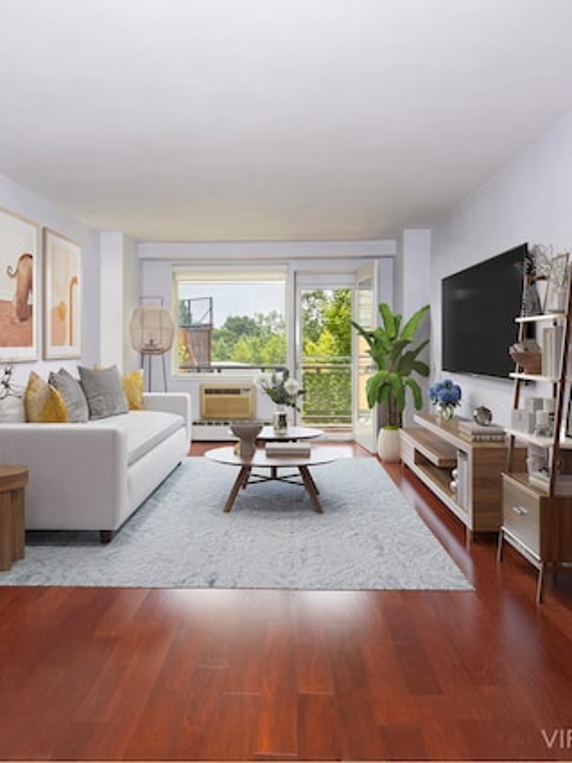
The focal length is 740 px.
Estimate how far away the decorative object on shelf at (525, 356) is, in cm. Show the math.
Opposite edges: (526, 339), (526, 374)
Actual span ~ 19.4 cm
Span in the image = 374 - 339 = 35 px
Distance = focal length * actual span / span in the image = 740 * 19.4 / 35 = 410.2 cm
